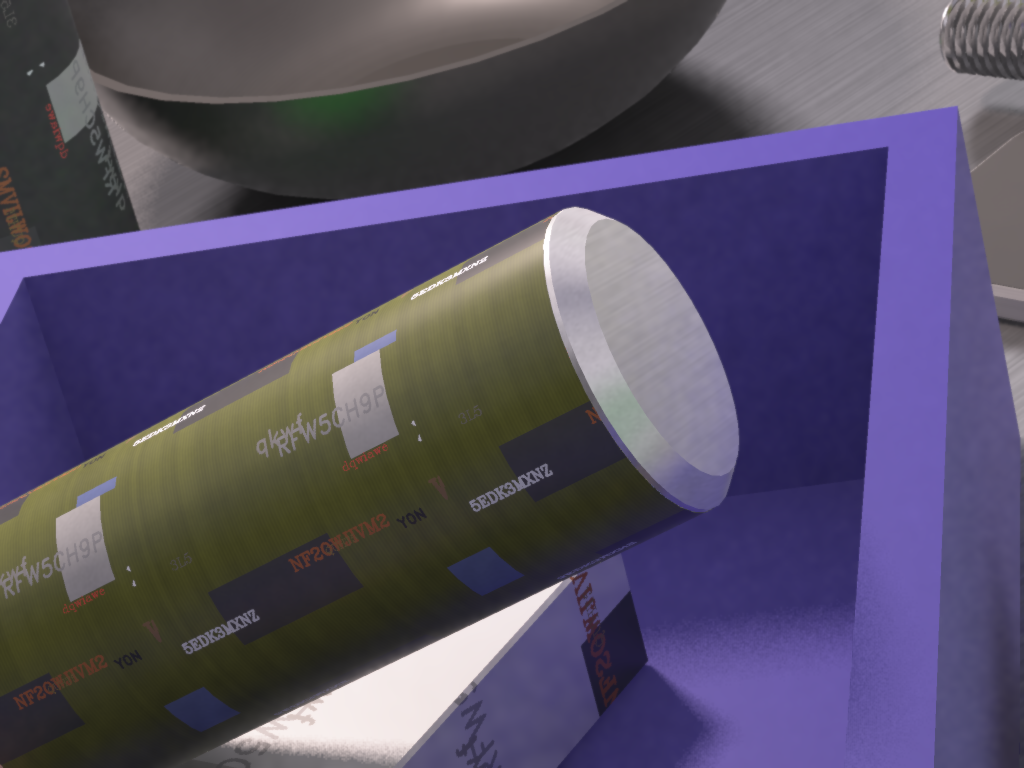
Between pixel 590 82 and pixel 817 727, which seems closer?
pixel 817 727

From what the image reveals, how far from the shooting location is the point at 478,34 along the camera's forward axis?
94.5cm

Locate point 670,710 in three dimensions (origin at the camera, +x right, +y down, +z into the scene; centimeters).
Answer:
(2.9, 6.0, 65.6)

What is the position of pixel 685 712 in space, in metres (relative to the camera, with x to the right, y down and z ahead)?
(0.032, 0.060, 0.654)

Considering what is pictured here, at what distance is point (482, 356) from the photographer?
54.9 cm

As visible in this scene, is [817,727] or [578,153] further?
[578,153]

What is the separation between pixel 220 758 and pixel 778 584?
0.123 meters

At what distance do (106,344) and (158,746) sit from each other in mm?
145

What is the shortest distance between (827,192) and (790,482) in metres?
0.066

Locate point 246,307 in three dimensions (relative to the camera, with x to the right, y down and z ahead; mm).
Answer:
(-53, -15, 707)

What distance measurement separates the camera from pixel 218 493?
0.569 m

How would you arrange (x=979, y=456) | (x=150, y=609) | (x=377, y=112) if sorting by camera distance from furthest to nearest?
1. (x=377, y=112)
2. (x=979, y=456)
3. (x=150, y=609)

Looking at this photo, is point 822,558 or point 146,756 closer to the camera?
point 146,756

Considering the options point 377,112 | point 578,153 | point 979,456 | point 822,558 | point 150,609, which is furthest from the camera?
point 578,153

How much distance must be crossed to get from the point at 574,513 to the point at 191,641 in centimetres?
6.8

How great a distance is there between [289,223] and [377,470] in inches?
6.14

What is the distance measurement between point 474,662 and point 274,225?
11.8 cm

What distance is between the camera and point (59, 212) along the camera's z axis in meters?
0.822

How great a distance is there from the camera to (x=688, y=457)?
21.75 inches

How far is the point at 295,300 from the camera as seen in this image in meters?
0.705

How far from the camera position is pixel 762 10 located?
92.7 cm

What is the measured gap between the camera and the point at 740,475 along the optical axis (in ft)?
2.340

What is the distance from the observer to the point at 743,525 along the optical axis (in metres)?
0.705
